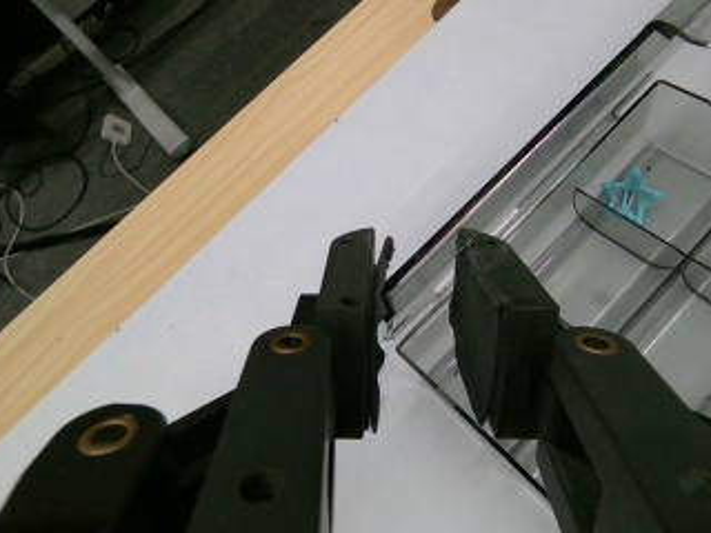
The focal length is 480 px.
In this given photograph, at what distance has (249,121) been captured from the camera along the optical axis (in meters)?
0.390

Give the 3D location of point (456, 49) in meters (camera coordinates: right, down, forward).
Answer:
(0.070, -0.149, 0.328)

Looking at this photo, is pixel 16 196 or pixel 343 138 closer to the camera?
pixel 343 138

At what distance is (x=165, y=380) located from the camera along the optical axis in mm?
288

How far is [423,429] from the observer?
9.16 inches

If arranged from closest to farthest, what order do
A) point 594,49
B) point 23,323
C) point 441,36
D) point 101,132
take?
1. point 594,49
2. point 441,36
3. point 23,323
4. point 101,132

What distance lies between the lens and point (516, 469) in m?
0.207

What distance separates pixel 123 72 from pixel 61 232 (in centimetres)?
50.1

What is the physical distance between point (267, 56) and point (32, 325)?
3.923 ft

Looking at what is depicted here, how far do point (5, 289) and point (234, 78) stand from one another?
81.2 centimetres

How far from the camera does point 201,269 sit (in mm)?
315

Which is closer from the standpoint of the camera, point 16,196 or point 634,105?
point 634,105

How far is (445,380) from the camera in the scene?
0.237 m

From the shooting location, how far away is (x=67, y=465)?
5.6 cm

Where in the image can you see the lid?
(581, 114)

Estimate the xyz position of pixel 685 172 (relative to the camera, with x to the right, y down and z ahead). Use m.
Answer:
(0.175, -0.050, 0.244)

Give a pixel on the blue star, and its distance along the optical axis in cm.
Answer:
(632, 198), 24.5 cm

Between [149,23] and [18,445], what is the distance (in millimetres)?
1669

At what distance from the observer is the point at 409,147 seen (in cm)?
30.6
